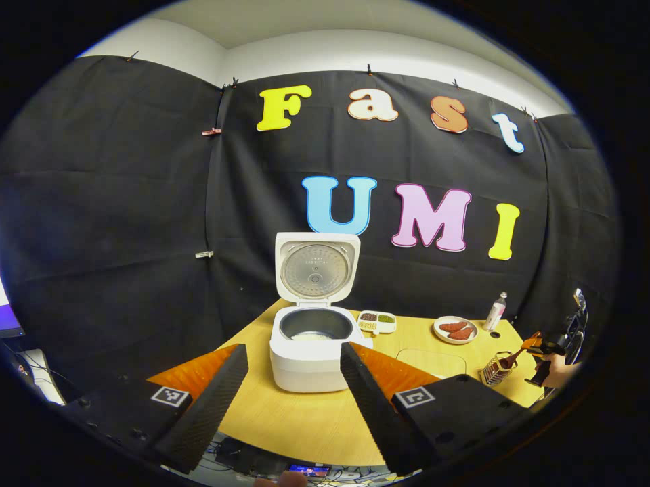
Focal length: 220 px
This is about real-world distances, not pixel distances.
The direct distance between the spot at pixel x=313, y=402 and the spot at pixel x=116, y=307 works out to 31in.
The spot at pixel x=284, y=288 lies at roughly 25in from the camera.
The spot at pixel x=322, y=133 sits 35in from the camera.
Checking the spot at pixel x=116, y=307 against the spot at pixel x=218, y=340, the one with less depth is the spot at pixel x=116, y=307.
